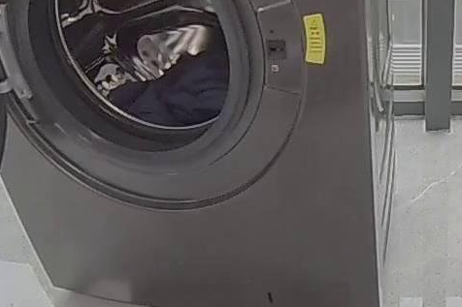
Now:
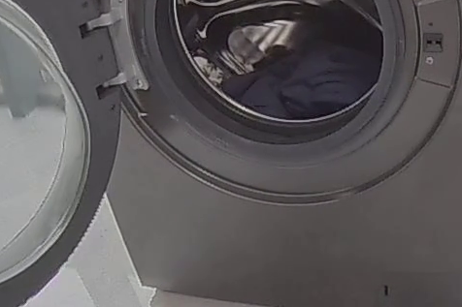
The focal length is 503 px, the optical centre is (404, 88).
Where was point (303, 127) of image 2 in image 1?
[176, 134]
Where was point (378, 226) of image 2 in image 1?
[251, 233]
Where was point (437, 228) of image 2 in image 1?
[308, 236]
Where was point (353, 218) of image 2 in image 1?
[227, 225]
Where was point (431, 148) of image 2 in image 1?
[289, 156]
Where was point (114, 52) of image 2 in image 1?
out of view
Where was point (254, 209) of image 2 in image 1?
[136, 214]
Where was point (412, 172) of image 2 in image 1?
[275, 180]
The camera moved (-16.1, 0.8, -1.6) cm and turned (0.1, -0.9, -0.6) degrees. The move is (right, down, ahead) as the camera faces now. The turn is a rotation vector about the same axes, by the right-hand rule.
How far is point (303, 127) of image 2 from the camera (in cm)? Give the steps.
In image 1: (176, 134)
Lens distortion: too large to triangulate
Depth ≈ 67.3 cm
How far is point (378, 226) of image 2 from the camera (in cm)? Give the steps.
In image 1: (251, 233)
Lens distortion: too large to triangulate
Depth ≈ 66.5 cm
